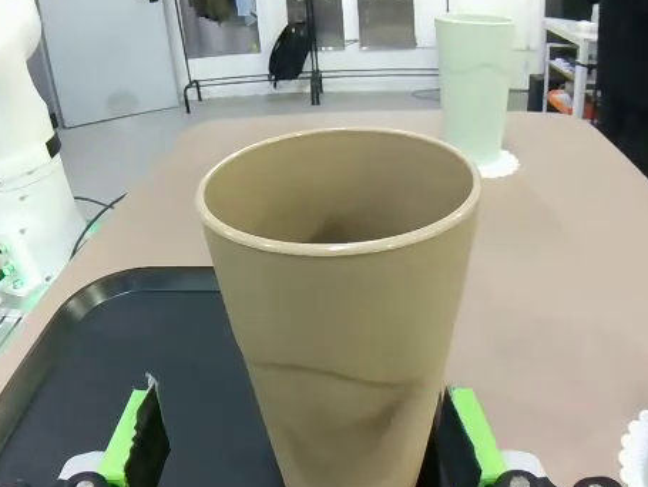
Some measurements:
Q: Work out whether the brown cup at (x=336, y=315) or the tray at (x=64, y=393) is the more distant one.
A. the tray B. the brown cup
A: A
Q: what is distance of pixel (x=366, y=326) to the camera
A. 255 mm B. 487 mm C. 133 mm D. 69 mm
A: C
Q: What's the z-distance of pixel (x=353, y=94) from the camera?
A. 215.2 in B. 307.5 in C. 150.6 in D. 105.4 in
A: C
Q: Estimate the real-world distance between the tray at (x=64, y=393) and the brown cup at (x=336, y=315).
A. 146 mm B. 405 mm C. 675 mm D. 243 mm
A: D
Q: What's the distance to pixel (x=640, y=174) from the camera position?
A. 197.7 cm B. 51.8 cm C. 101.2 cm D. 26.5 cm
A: B
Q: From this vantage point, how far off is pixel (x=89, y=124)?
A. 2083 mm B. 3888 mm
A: B
